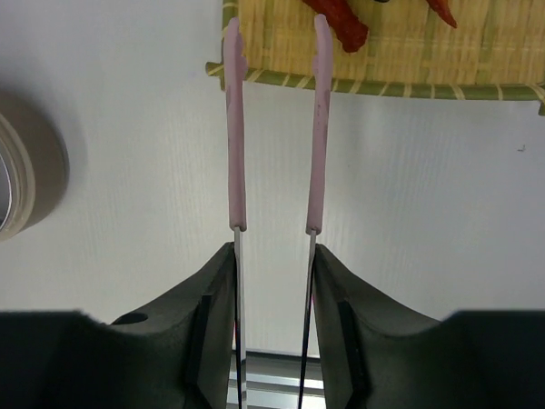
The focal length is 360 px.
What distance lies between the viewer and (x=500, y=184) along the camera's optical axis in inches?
9.76

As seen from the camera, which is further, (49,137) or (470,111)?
(49,137)

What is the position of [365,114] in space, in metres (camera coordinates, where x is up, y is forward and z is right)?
(0.063, 0.246, 0.065)

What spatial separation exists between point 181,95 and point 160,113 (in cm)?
2.1

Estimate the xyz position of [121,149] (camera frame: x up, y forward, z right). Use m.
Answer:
(0.043, 0.279, -0.118)

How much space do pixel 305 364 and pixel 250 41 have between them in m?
0.261

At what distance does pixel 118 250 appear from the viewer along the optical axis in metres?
0.307

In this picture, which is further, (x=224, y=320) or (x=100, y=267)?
(x=100, y=267)

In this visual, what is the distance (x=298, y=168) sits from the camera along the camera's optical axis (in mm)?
265

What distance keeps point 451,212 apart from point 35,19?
33.3 cm

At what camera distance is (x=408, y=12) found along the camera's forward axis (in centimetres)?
22.0

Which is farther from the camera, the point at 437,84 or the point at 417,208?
the point at 417,208

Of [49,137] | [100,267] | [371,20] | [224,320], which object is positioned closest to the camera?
[224,320]

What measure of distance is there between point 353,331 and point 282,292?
0.773 feet

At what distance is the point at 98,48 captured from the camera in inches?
10.13

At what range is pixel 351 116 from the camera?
24.8cm

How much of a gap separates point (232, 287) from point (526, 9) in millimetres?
235

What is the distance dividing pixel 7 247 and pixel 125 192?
134 millimetres

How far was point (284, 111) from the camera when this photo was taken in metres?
0.254

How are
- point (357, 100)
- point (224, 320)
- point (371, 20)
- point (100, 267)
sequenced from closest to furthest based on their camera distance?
1. point (224, 320)
2. point (371, 20)
3. point (357, 100)
4. point (100, 267)

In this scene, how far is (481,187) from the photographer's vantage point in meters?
0.250

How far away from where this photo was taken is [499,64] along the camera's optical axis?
0.215m

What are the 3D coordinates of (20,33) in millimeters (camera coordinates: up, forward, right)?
(125, 261, -185)
